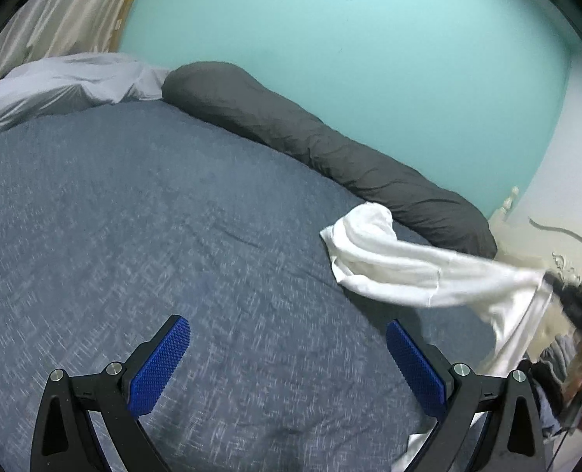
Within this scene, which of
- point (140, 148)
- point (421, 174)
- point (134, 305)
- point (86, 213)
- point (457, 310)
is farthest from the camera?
point (421, 174)

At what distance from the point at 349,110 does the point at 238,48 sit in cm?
69.0

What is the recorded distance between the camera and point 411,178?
100.2 cm

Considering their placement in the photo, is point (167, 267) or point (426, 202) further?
point (426, 202)

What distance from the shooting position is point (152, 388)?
0.07 m

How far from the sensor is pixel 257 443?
0.18 metres

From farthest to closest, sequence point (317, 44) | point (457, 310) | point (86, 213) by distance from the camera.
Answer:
point (317, 44) > point (457, 310) > point (86, 213)

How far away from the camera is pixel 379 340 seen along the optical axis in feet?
1.28

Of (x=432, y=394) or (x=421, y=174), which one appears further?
(x=421, y=174)

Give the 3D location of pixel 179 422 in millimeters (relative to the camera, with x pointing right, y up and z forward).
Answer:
(-109, -182, 164)

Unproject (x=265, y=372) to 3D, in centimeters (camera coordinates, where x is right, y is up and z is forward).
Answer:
(-3.1, -16.5, 25.8)

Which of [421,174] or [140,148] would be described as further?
[421,174]

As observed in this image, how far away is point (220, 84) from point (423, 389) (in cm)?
108.4

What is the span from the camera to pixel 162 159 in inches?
20.06

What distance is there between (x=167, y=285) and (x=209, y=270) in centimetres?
7.3

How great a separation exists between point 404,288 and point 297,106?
3.034 feet

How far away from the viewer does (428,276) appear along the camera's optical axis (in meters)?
0.35

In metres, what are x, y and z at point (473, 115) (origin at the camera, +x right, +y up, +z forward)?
(1.008, 0.678, 0.922)

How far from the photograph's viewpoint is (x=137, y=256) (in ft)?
0.94

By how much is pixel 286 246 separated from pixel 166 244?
22.8cm

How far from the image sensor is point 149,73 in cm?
81.0

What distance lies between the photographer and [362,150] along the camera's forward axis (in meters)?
0.98

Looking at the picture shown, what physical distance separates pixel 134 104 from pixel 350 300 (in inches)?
40.84
